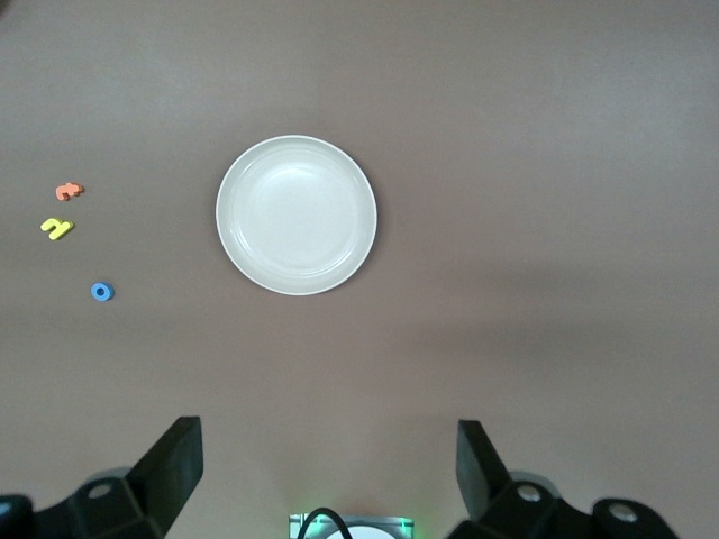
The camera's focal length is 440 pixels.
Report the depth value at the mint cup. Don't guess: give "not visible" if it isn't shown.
not visible
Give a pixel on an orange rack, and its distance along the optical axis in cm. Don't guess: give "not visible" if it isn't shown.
not visible
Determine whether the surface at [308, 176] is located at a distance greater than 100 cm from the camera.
no
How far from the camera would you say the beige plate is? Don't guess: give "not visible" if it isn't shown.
approx. 55.8 cm
